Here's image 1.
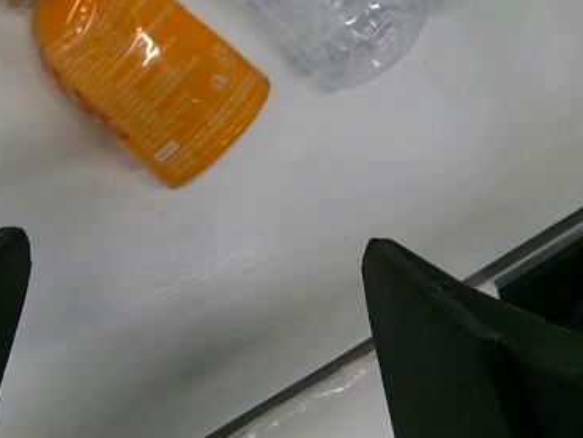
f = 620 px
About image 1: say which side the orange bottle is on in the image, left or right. left
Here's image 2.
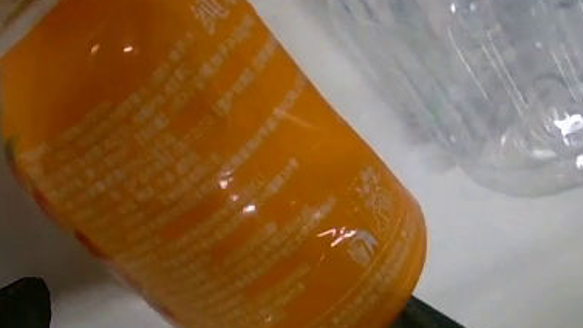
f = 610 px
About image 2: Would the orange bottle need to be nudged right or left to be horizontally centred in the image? right
